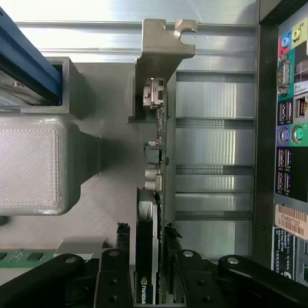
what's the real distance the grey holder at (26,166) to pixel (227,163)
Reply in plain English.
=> 18.4 cm or so.
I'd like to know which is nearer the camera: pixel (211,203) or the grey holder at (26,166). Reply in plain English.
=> The grey holder at (26,166), I think.
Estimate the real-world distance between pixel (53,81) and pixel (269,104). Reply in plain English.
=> roughly 16.4 cm
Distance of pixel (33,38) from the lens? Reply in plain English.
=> It's about 20.7 cm away.
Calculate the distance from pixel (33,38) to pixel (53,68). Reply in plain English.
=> Close to 7.9 cm.
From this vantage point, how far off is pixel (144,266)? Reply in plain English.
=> I'd say 13.2 cm.
